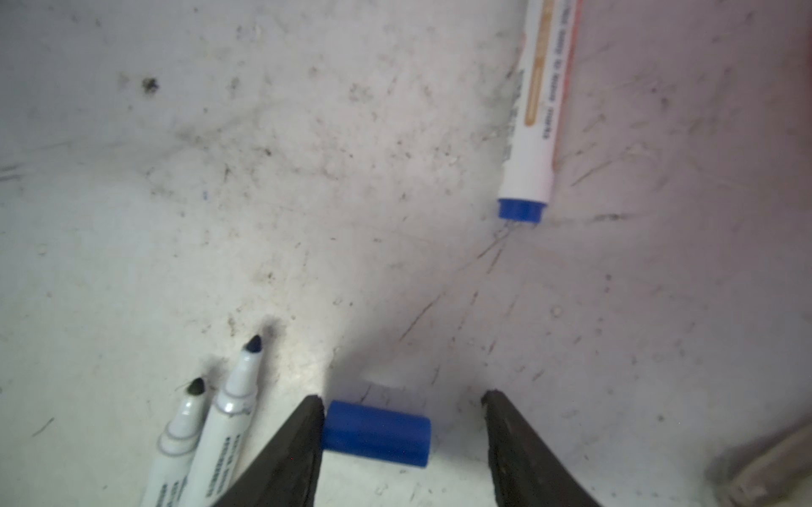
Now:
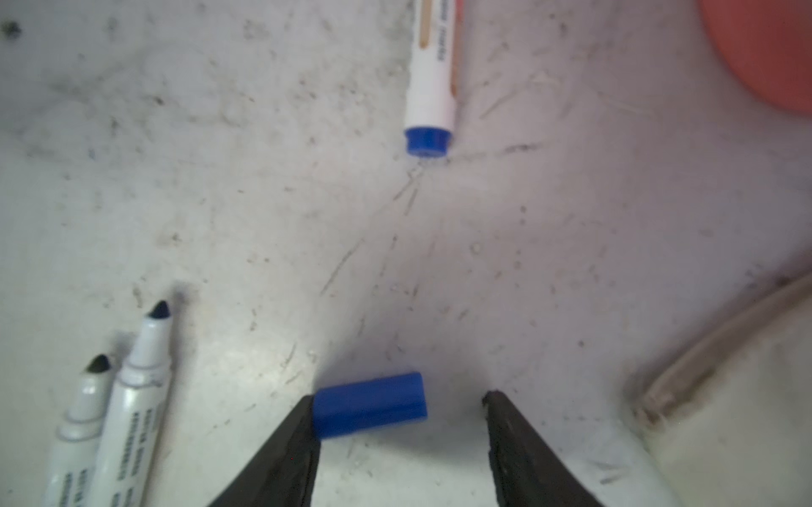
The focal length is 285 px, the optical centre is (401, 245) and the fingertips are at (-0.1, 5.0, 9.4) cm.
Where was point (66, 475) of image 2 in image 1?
[162, 485]
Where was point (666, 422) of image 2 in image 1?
out of view
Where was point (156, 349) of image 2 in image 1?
[248, 380]
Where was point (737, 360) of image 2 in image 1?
out of view
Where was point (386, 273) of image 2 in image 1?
[464, 327]
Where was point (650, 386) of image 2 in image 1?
[738, 474]
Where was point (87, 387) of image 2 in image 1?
[185, 407]
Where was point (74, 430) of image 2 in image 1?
[172, 445]
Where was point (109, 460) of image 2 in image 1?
[200, 477]
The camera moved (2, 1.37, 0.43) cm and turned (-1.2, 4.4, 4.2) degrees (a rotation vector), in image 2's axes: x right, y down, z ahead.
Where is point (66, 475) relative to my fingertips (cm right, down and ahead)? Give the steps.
Same point in image 1: (162, 485)
Lens distortion: small
Without the rotation = (162, 485) rotated by (1.2, -4.4, -4.2) degrees = (147, 509)
Parallax in x = 147 − 66 = 81 px
Pixels from centre = 147 − 401 = -254 px
Depth = (focal length × move right − pixels from centre × move ahead) ÷ parallax = (285 × 2 − (-254) × 0.43) ÷ 81 = (570 − (-109.22)) ÷ 81 = 679.22 ÷ 81 = 8.4 cm
Right of the camera ≈ -9.9 cm
Down from the camera ≈ 6.4 cm
From the fingertips = (right, down, depth) − fingertips = (-9.9, 6.4, 8.4) − (-0.1, 5.0, 9.4) = (-9.8, 1.4, -1.0) cm
If I closed now, would that point be between the fingertips? no
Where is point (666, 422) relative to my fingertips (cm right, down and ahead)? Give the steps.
Same point in image 1: out of view, so can't triangulate
Depth ≈ 8.7 cm
Right of the camera ≈ 8.1 cm
Down from the camera ≈ 5.1 cm
From the fingertips = (right, down, depth) − fingertips = (8.1, 5.1, 8.7) − (-0.1, 5.0, 9.4) = (8.2, 0.1, -0.7) cm
If I closed now, would that point be between the fingertips? no
